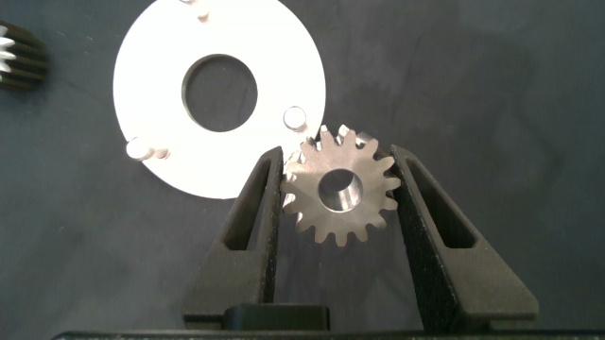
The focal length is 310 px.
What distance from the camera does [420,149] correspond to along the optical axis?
0.206 meters

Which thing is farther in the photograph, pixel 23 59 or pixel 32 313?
pixel 32 313

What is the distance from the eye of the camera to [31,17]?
0.203 m

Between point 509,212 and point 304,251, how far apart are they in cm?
14.4

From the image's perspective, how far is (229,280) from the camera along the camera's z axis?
6.9 centimetres

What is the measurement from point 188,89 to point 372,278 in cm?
18.2

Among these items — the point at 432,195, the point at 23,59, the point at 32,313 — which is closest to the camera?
the point at 432,195

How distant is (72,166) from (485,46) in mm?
291

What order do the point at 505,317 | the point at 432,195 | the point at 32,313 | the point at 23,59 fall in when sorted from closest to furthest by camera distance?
the point at 505,317
the point at 432,195
the point at 23,59
the point at 32,313

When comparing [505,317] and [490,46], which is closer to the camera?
[505,317]

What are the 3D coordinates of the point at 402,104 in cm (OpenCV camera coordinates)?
(6.3, -4.4, 20.4)

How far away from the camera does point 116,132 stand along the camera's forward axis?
20.9 cm

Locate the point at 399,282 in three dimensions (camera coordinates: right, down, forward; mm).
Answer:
(65, 79, 216)

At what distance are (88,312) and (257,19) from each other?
24.0 centimetres

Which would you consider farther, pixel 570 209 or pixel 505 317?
pixel 570 209

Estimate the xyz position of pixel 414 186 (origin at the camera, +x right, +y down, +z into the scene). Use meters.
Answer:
(0.033, 0.005, 0.094)

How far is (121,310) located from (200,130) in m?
0.146

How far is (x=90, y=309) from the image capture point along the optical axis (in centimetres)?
22.3

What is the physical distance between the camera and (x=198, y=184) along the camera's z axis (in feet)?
0.677

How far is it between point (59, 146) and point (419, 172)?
23.6cm

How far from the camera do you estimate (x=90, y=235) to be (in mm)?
217

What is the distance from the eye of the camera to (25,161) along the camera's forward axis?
8.36 inches

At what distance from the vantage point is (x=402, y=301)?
8.56 inches
